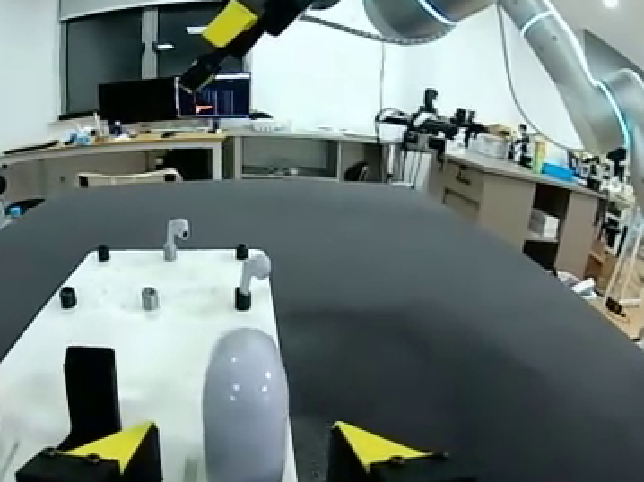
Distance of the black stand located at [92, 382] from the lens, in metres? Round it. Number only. 0.11
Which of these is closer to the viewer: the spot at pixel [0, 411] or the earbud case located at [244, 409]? earbud case located at [244, 409]
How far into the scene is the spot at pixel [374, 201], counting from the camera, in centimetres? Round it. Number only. 59
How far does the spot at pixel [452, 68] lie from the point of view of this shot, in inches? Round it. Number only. 111
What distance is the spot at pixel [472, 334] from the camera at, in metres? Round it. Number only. 0.25
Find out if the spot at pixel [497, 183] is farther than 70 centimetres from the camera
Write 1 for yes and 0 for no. 1
